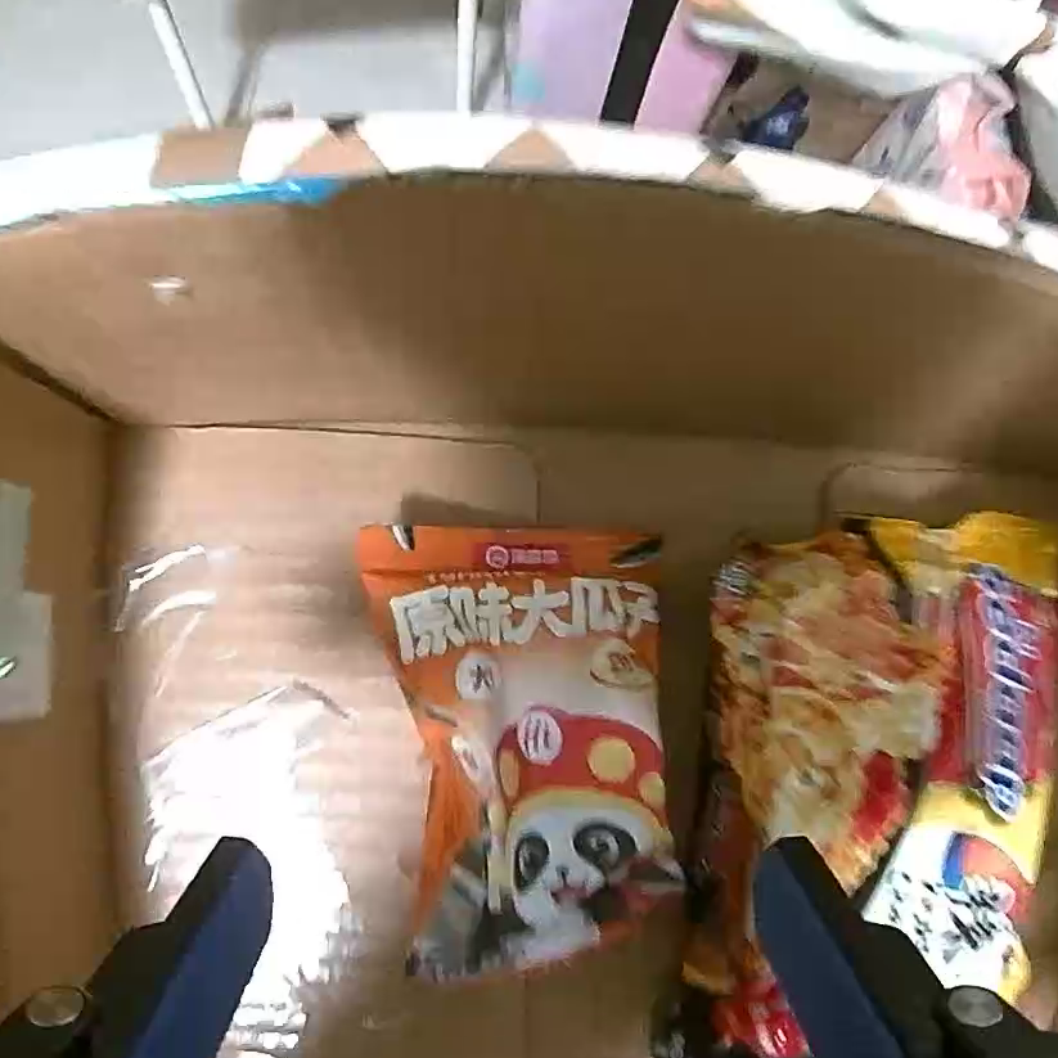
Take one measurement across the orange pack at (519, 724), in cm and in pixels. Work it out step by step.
True size ~ 11.0 cm
Edges: (507, 530), (535, 965)
Size in pixels = sqrt((535 - 507)**2 + (965 - 530)**2) = 436 px
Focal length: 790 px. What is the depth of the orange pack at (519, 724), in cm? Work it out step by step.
Depth = focal length * true size / size in pixels = 790 * 11.0 / 436 = 19.9 cm
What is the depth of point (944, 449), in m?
0.21
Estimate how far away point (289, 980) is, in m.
0.22
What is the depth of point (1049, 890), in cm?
22.4
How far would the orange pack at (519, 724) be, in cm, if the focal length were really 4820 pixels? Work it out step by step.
Depth = focal length * true size / size in pixels = 4820 * 11.0 / 436 = 121.6 cm
